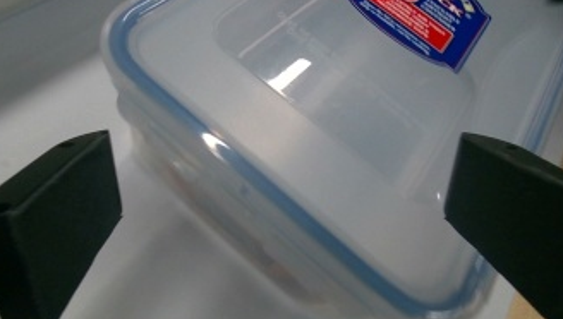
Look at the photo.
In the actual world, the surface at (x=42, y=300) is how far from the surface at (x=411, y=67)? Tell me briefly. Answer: Straight line: 4.7 inches.
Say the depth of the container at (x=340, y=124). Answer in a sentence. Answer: The depth is 4.4 inches.
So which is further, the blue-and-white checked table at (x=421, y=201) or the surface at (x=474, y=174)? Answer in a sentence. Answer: This photo doesn't show any blue-and-white checked table.
